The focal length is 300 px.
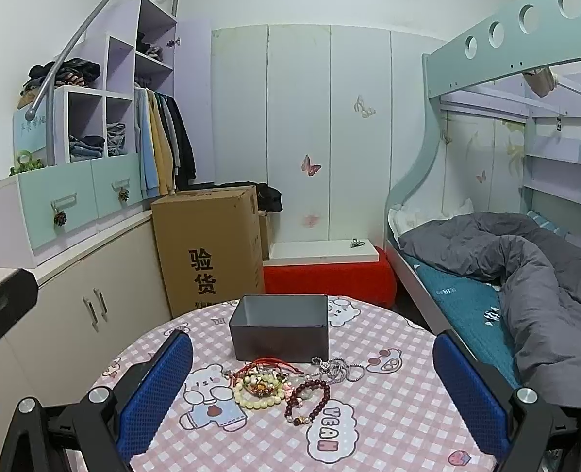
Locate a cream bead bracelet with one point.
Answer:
[258,396]

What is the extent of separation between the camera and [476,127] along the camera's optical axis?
1.70m

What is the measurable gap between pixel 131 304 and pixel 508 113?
254.9 cm

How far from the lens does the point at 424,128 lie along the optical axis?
5.694 feet

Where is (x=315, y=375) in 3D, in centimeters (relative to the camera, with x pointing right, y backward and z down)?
(3.3, -39.1, 19.6)

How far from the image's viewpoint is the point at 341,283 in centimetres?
168.1

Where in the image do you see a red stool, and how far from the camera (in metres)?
(329, 275), 1.665 metres

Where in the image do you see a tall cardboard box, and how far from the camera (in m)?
(211, 251), 1.284 m

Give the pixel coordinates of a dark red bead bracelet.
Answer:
(307, 399)

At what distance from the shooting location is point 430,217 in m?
1.84

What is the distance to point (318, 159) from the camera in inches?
72.76

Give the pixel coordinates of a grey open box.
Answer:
(279,330)

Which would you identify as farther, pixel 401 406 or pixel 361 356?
pixel 361 356

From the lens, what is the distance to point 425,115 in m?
1.71

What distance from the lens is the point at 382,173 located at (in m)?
1.85

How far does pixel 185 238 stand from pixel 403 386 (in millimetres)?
1123

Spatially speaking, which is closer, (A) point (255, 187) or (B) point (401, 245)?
(A) point (255, 187)

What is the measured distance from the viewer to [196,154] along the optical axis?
1767mm

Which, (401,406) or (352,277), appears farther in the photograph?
(352,277)

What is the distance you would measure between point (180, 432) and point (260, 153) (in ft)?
5.68

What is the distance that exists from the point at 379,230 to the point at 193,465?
1.87 m

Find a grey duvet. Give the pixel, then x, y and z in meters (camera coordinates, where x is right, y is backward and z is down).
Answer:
[555, 283], at (0.910, -0.724, 0.152)

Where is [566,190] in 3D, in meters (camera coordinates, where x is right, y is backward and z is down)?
(1.743, -1.290, -0.319)
